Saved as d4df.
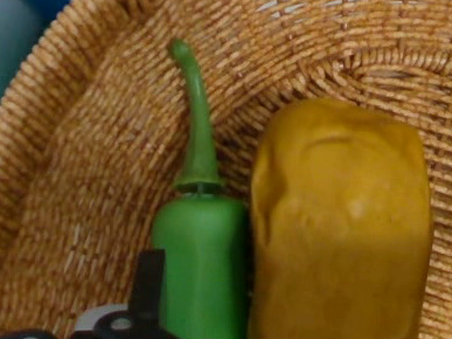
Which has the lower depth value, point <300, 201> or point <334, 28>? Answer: Of point <300, 201> and point <334, 28>, the lower depth value goes to point <300, 201>.
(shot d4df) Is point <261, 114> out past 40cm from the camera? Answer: No
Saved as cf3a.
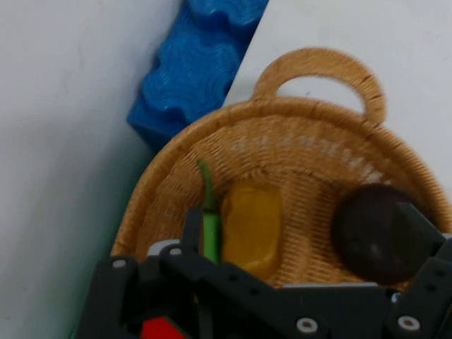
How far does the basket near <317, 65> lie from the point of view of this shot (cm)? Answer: The camera is separated from the basket near <317, 65> by 33.2cm.
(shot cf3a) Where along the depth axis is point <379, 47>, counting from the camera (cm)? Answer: The z-distance from the camera to point <379, 47> is 47.3cm.
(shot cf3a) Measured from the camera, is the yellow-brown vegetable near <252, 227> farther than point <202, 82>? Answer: No
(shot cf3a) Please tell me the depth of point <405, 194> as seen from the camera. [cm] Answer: Point <405, 194> is at a depth of 35.0cm.
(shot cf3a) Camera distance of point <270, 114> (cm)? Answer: The range from the camera to point <270, 114> is 38.5cm.
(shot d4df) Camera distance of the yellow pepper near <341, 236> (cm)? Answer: From where the picture was taken, the yellow pepper near <341, 236> is about 19.9cm away.
